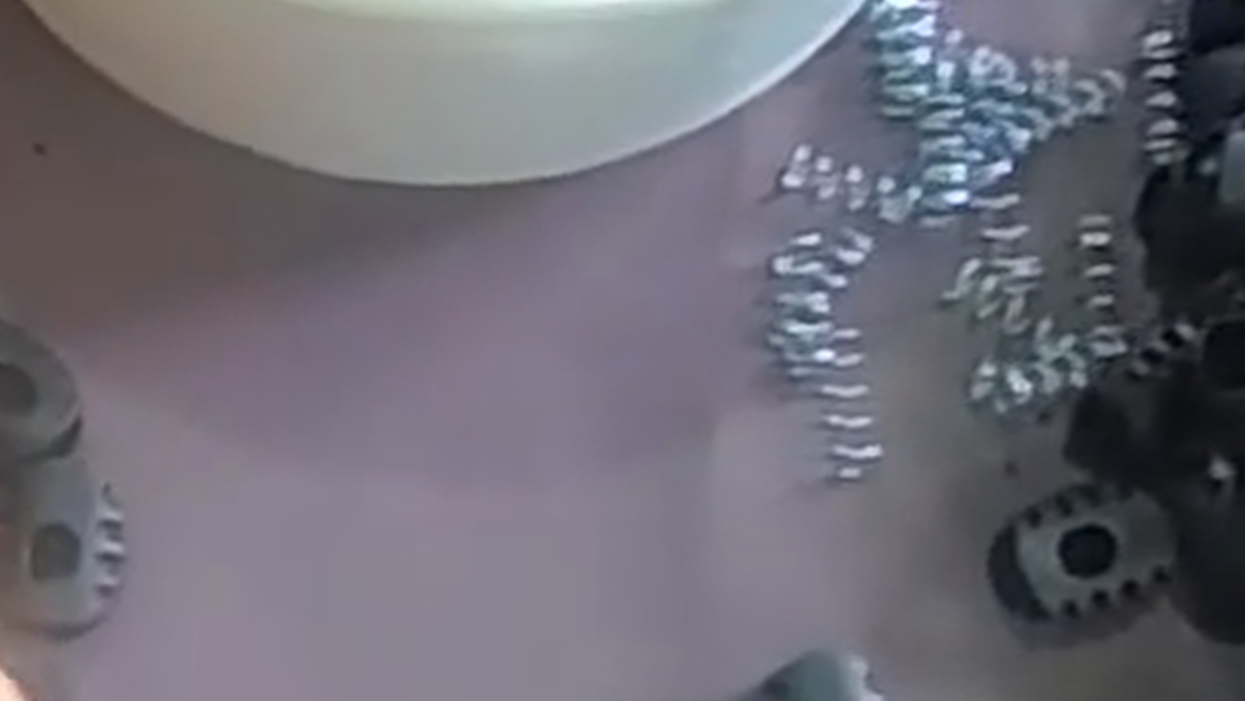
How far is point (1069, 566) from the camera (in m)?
0.26
